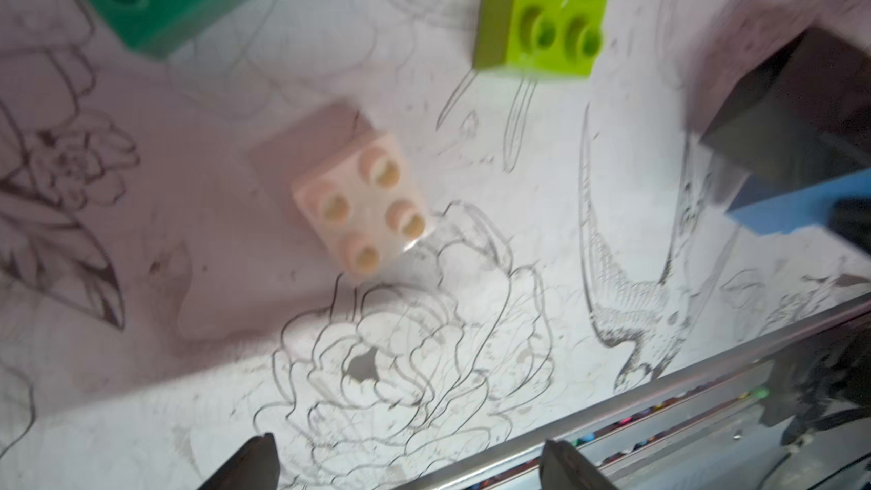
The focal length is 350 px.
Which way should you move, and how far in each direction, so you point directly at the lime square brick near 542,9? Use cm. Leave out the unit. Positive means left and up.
[-3.6, 10.4]
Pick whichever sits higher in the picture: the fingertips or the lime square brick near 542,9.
the lime square brick near 542,9
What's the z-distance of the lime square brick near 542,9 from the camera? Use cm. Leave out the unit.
9.6
